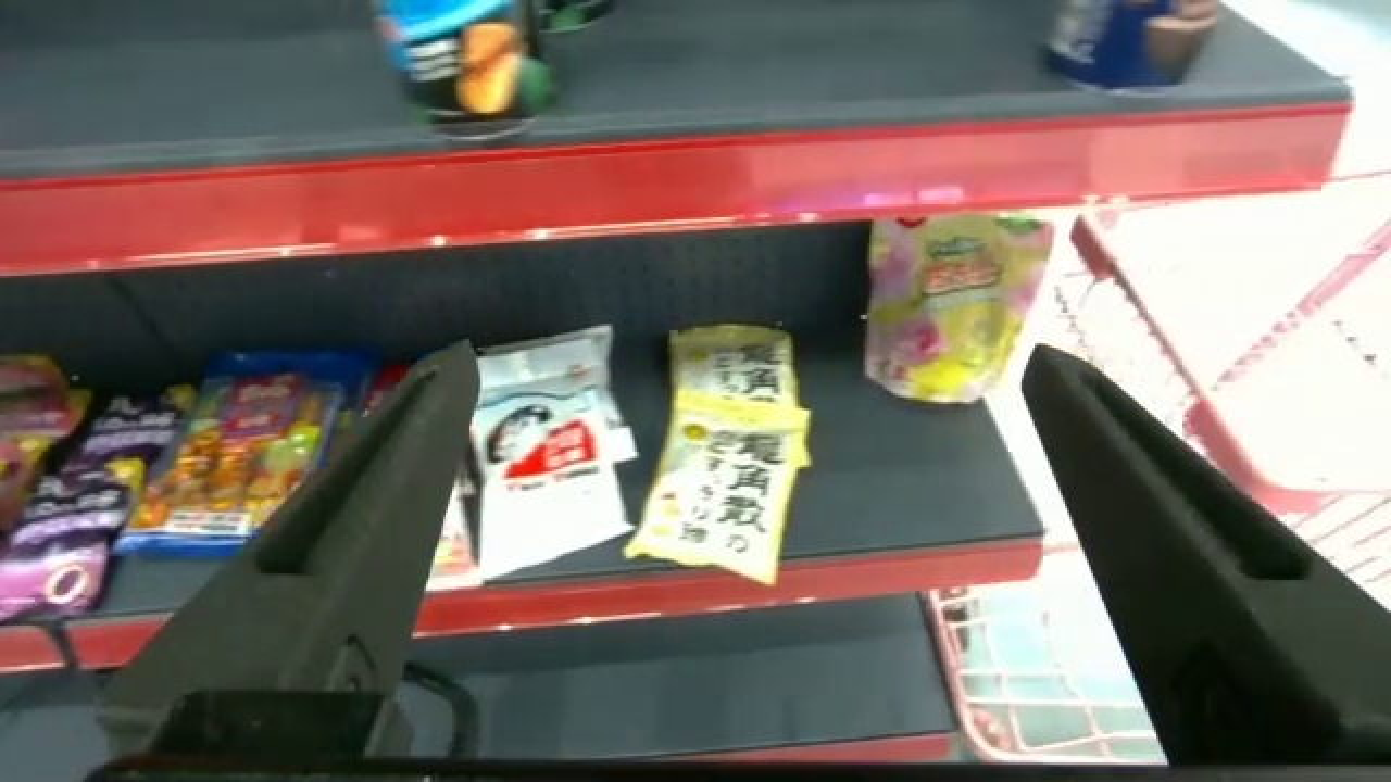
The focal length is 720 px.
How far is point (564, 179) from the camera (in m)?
0.323
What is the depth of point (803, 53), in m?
0.372
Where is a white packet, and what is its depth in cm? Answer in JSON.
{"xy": [544, 444], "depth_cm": 68.1}
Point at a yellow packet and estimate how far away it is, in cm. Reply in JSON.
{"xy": [740, 455], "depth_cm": 69.3}
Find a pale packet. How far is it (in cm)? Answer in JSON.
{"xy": [955, 305], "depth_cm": 70.7}
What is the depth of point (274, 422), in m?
0.718
